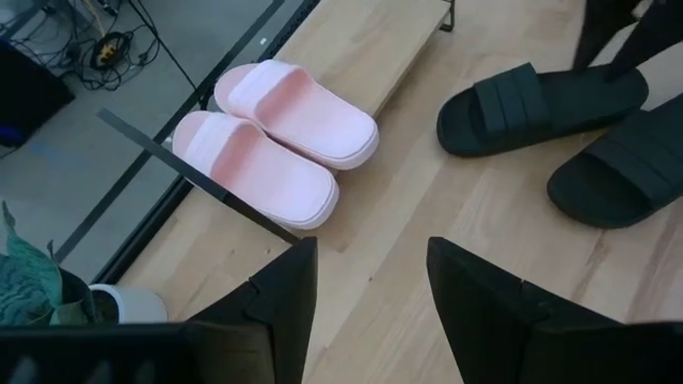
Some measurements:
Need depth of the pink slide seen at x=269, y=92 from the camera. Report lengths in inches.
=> 17 inches
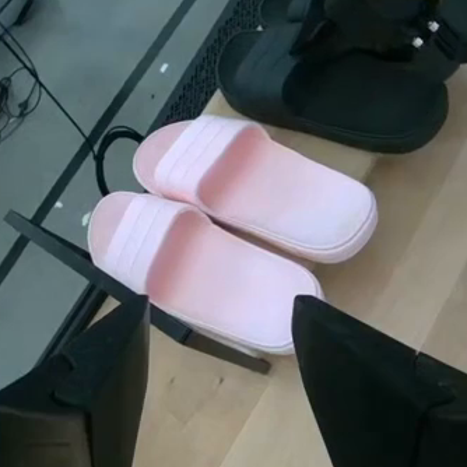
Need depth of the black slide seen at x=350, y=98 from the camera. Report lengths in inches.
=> 16 inches
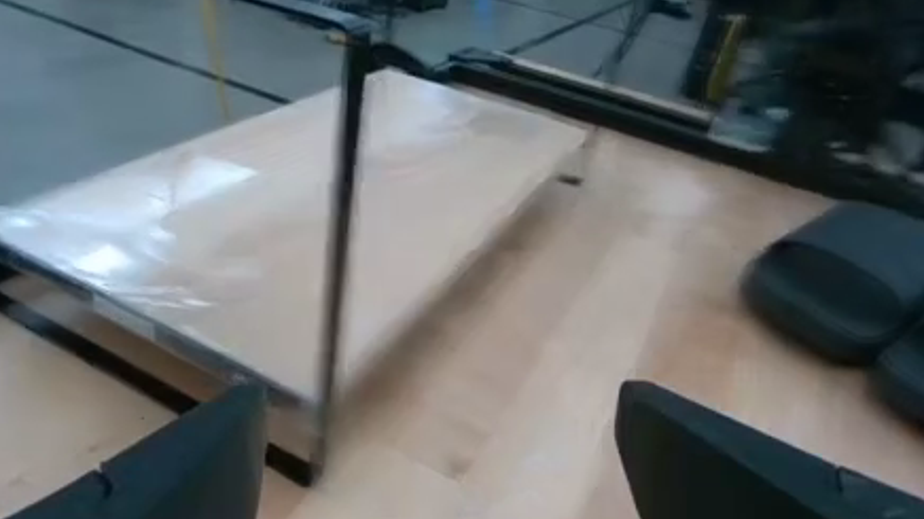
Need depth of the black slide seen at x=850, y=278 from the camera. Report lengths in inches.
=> 16 inches
